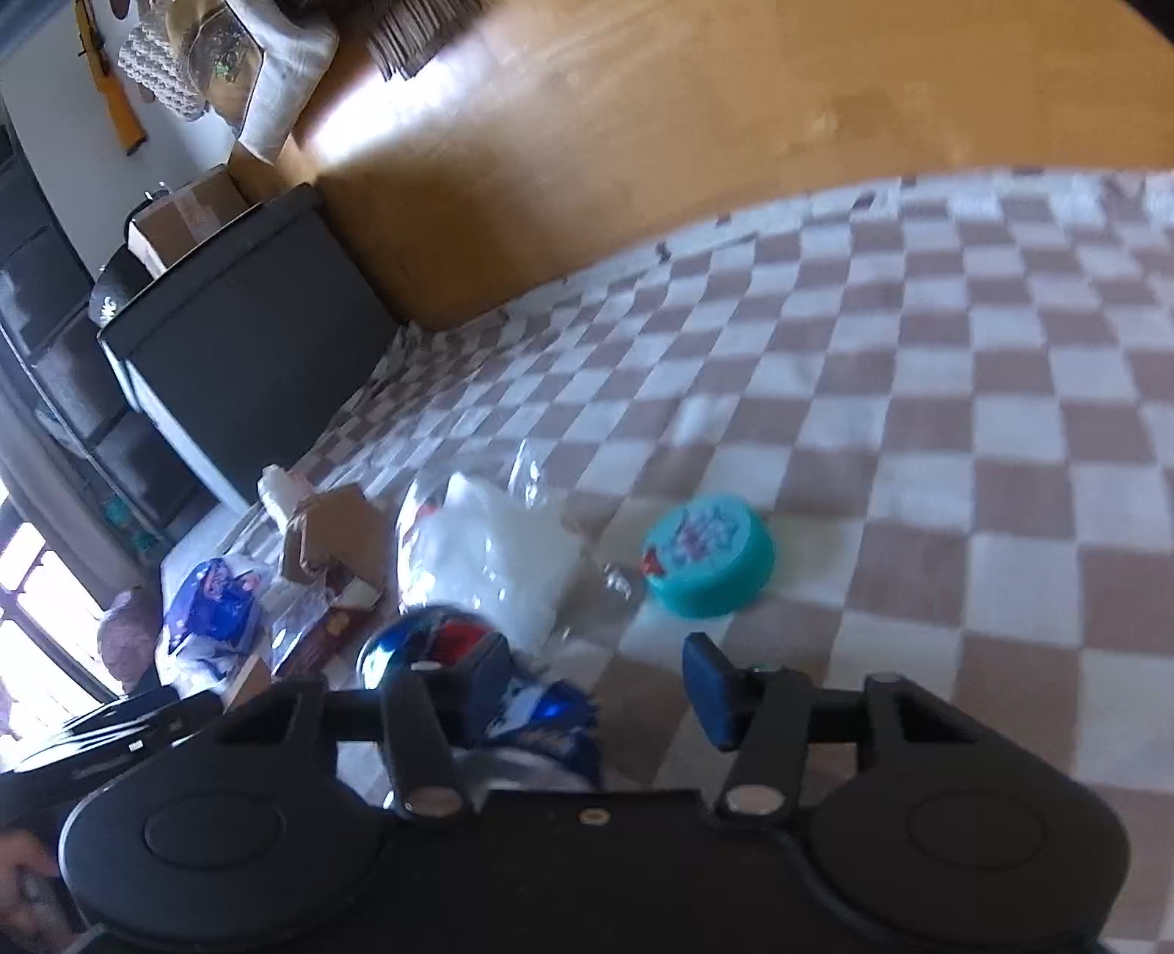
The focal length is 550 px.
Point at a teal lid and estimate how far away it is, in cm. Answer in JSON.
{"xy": [711, 551], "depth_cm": 18.9}
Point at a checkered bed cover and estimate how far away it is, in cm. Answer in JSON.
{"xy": [931, 376], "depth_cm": 21.0}
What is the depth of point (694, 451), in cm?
26.2
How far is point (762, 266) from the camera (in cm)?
36.8
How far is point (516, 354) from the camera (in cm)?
52.8
